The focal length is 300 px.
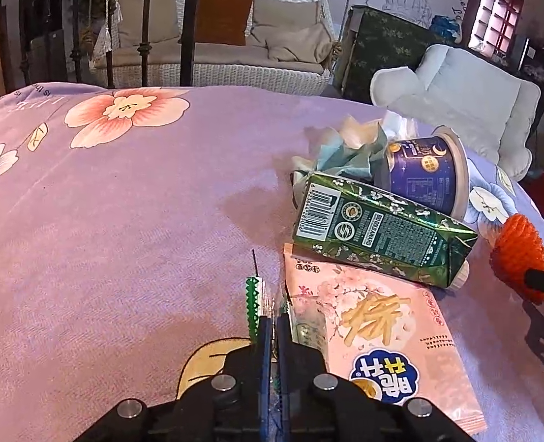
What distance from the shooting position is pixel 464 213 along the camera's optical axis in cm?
19.9

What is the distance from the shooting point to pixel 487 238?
0.251 metres

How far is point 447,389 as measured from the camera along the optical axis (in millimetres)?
117

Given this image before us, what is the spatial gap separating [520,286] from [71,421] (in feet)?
1.115

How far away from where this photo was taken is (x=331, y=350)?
0.138 meters

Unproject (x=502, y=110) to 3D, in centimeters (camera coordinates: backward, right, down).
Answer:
(-129.7, 133.5, -68.3)

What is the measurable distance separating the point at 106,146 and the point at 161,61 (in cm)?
107.6

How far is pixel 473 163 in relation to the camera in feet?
1.098

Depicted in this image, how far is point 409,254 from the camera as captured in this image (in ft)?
0.570

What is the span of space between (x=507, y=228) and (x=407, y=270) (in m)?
0.150

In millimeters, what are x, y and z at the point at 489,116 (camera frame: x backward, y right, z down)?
(-1331, 1238, -633)

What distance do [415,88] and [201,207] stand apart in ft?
4.407

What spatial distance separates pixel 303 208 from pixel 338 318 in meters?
0.066

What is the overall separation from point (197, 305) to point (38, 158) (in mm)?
250

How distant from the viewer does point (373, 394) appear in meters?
0.116

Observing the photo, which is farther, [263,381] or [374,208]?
[374,208]

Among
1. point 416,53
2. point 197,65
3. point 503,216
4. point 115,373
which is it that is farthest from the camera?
point 416,53

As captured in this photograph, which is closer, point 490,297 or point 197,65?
point 490,297

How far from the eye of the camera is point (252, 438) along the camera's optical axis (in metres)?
0.056

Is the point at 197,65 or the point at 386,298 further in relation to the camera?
the point at 197,65

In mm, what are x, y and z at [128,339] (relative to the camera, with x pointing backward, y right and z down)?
(-136, -75, 60)

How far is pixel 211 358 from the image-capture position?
0.137m

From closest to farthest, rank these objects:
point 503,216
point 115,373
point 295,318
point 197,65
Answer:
point 115,373, point 295,318, point 503,216, point 197,65
